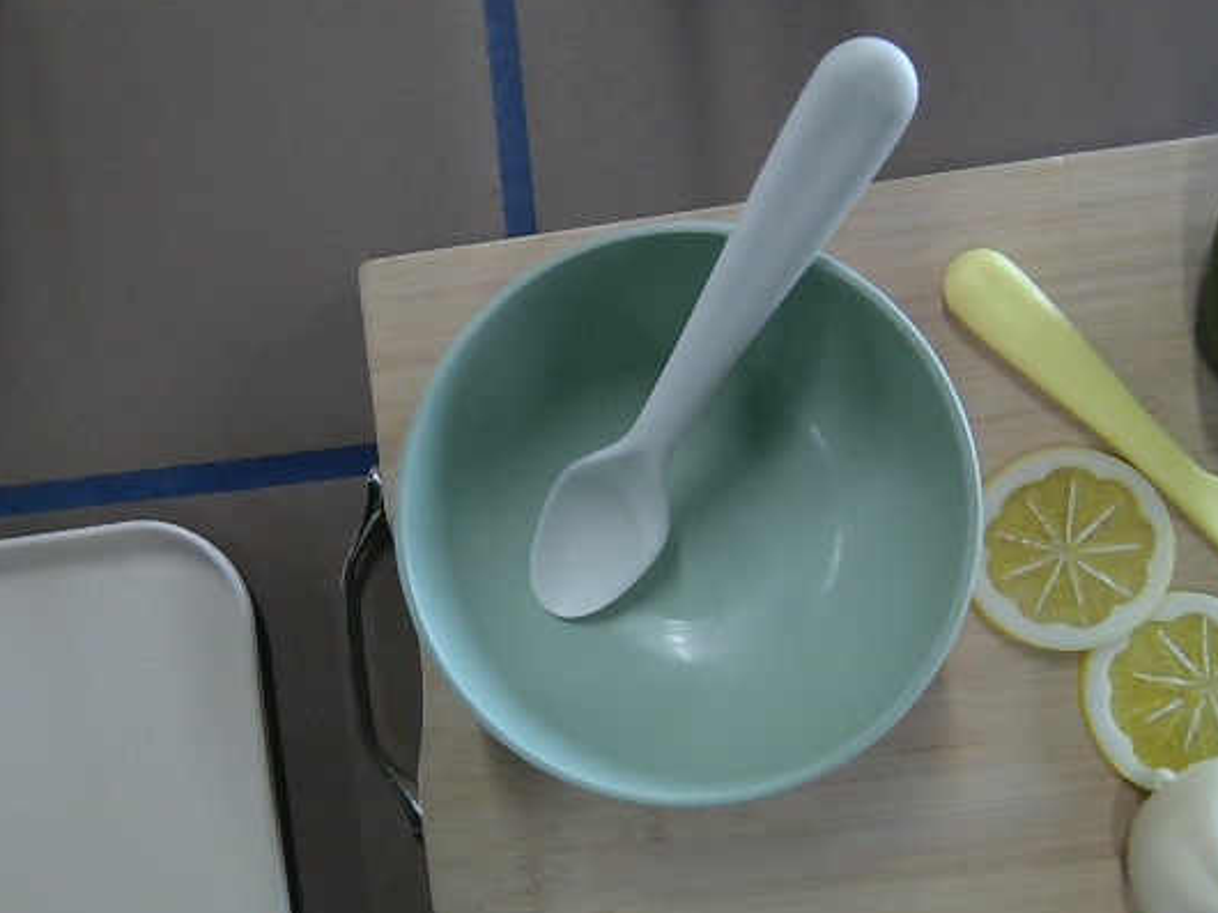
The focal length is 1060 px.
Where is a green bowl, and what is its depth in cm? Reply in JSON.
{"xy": [798, 610], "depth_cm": 28.9}
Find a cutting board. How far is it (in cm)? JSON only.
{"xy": [952, 863], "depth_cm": 31.3}
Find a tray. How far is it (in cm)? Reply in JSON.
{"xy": [67, 909], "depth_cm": 35.2}
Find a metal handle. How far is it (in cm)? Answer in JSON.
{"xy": [375, 536], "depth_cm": 34.2}
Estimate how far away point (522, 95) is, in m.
0.339
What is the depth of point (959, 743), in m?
0.313
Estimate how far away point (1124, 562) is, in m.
0.305
